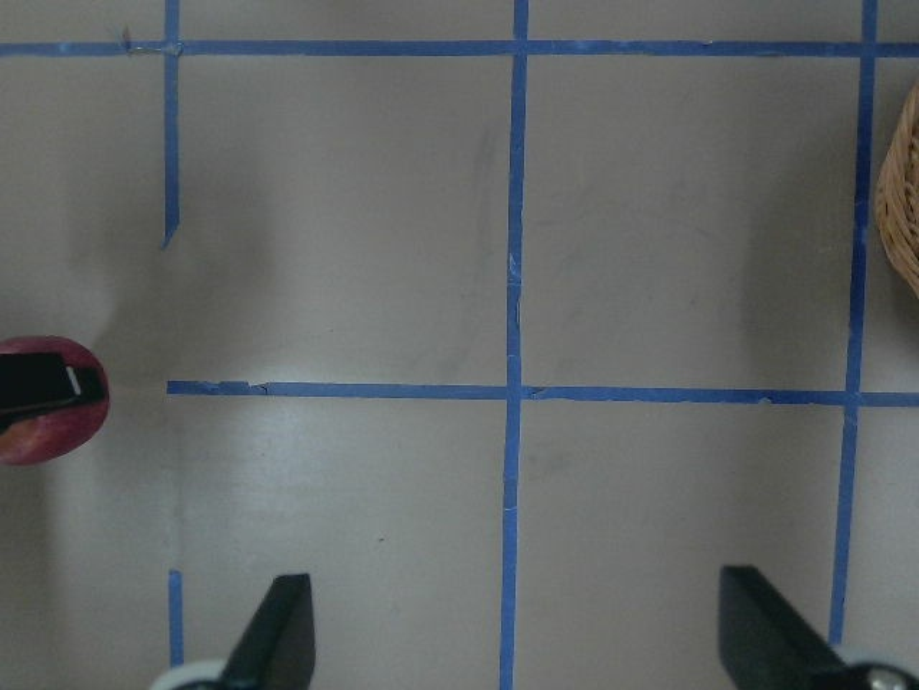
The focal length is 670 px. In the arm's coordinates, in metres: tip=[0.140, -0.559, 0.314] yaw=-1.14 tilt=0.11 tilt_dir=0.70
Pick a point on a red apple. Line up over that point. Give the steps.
Red apple: at (36, 439)
Going straight down, the gripper lands at: (494, 422)
Offset right in the image: about -0.260 m
Offset up in the image: about 0.008 m, after correcting for the viewing angle (in raw pixels, the point is below the landing spot)
Image right, in the arm's axes = (cos(yaw), sin(yaw)) = (cos(-1.14), sin(-1.14)) = (0.418, -0.909)
Image up, in the arm's axes = (-sin(yaw), cos(yaw)) = (0.909, 0.418)
Move = offset right * image right + offset up * image up = -0.260 * (0.418, -0.909) + 0.008 * (0.909, 0.418) = (-0.101, 0.240) m
Goal = tip + move = (0.140, -0.559) + (-0.101, 0.240) = (0.039, -0.319) m
Distance to move = sqrt((-0.101)^2 + 0.240^2) = 0.260 m
Lined up before moving (within 0.02 m)? 0.260 >= 0.02, so no
